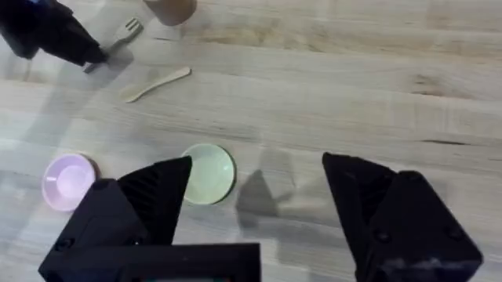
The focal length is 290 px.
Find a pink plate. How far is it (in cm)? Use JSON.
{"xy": [68, 179], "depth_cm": 40.3}
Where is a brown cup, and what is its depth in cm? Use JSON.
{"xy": [173, 11], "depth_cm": 40.1}
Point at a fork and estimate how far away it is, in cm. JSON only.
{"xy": [131, 28], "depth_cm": 43.8}
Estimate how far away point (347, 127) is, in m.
0.367
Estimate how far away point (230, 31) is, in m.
0.414
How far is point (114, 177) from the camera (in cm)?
39.9
